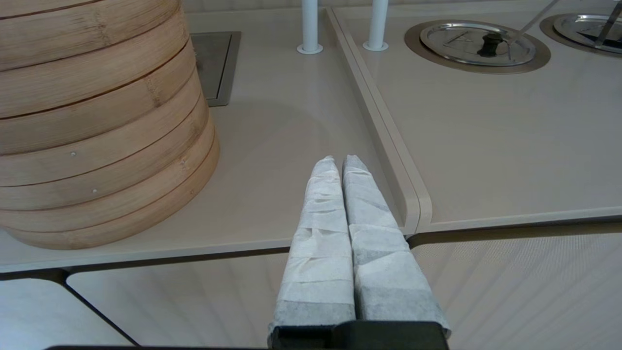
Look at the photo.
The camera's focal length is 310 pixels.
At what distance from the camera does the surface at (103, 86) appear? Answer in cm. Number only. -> 23.9
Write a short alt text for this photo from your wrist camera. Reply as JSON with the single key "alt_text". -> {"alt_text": "A gripper with white-wrapped fingers in front of a pale counter with stacked bamboo steamers on the left and round metal lids at the back right"}
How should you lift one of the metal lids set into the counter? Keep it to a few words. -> By its black knob, straight up
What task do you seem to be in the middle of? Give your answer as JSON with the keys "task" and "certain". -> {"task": "possibly handling food steamers at a kitchen counter; the gripper isn't holding anything yet", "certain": false}
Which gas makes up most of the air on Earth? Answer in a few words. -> Nitrogen
